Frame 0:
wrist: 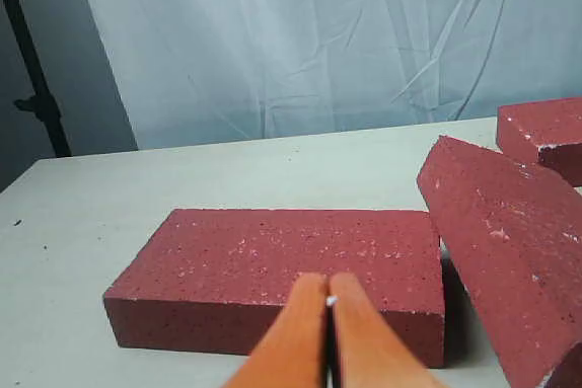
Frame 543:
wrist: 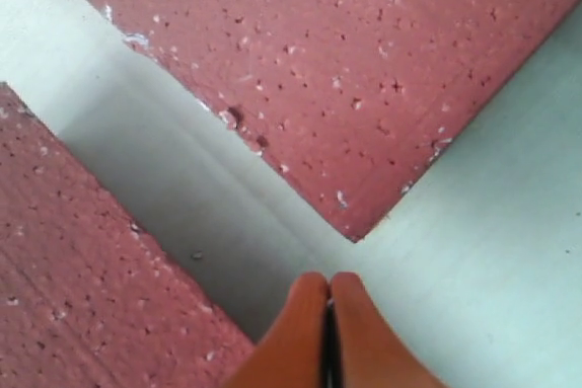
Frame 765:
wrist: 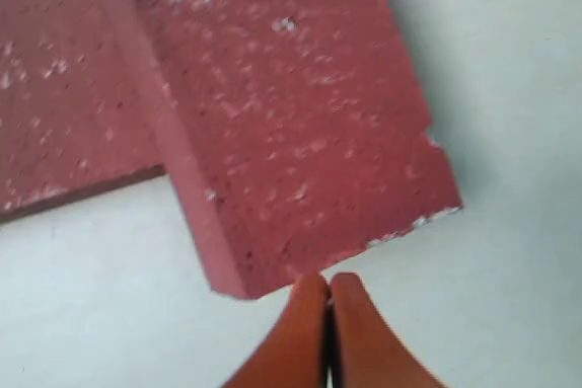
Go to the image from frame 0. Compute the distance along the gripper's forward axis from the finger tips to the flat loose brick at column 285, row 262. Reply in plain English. The remaining forward travel before the fingers are even with the flat loose brick at column 285, row 262 is 22.1 cm.
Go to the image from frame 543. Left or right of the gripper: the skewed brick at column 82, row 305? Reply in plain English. The skewed brick at column 82, row 305 is positioned to the gripper's left.
